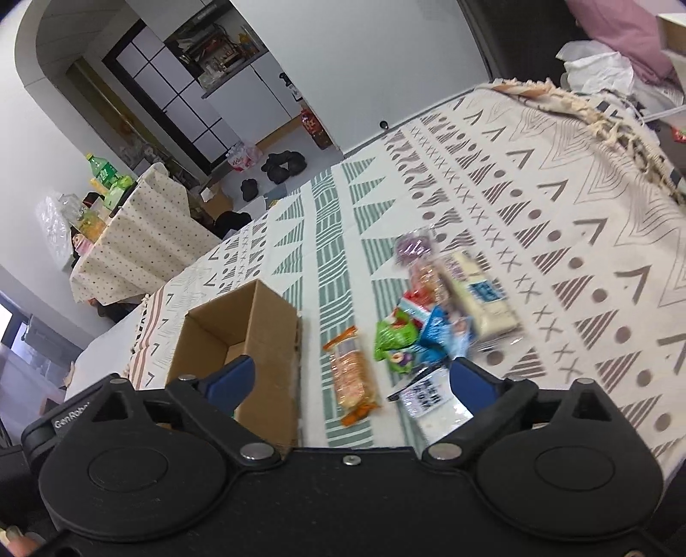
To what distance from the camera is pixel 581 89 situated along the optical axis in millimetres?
391

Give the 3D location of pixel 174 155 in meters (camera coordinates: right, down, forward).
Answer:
(-1.887, -1.350, 2.837)

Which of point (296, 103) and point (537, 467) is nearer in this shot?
point (537, 467)

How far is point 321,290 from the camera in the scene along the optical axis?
45.9cm

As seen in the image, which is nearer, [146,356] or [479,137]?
[479,137]

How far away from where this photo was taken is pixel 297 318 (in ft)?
1.470

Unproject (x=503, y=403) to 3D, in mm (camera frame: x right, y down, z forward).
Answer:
(41, 32, 74)

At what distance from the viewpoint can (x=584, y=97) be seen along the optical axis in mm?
313

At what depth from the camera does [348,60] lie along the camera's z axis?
1.222 metres

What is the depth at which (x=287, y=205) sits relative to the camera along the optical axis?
2.241ft

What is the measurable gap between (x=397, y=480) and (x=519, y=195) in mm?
399

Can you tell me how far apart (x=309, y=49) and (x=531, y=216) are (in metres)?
1.338

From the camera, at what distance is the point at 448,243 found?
0.385m

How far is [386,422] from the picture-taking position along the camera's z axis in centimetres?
28.9

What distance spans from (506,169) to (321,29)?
124.6 centimetres

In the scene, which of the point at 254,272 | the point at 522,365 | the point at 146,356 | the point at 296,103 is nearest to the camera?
the point at 522,365

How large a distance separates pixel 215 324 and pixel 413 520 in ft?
1.488

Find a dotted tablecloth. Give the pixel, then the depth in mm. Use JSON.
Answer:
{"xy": [142, 239], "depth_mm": 864}
